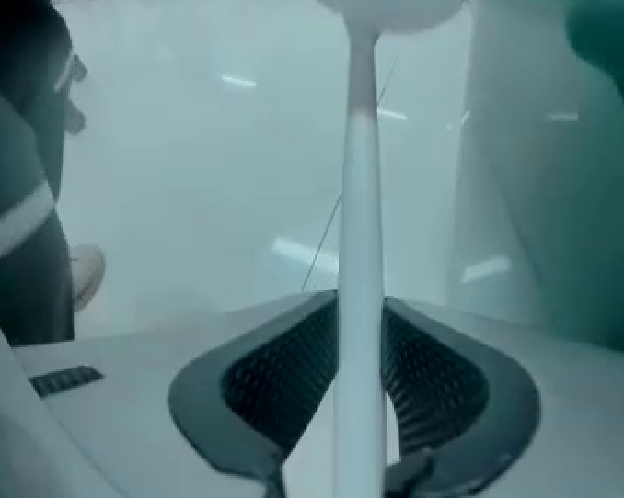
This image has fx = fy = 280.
Query: The thin white handle at pixel (x=359, y=228) further away than the surface at (x=411, y=147)? Reply YES or NO.
Result: NO
Query: does the surface at (x=299, y=256) sit closer to the lens than the surface at (x=231, y=56) does
Reply YES or NO.
Result: YES
Query: depth from camera for the surface at (x=218, y=114)
Give it in cm. No need to be exact.
Result: 63 cm
Query: Am I right that the surface at (x=148, y=195) is closer to the camera than the surface at (x=450, y=245), or not? Reply YES or NO.
Result: NO
Query: Is the surface at (x=232, y=186) in excess of 80 cm from the lens? Reply YES or NO.
Result: NO
Query: Measure the surface at (x=231, y=56) to the thin white handle at pixel (x=359, y=228), straight line. Give it in cm. No need to be exact.
Result: 99 cm
Query: Give the 3D distance separating the surface at (x=450, y=245) and the surface at (x=411, y=147). Give it in cm. No need to be exact.
Result: 25 cm
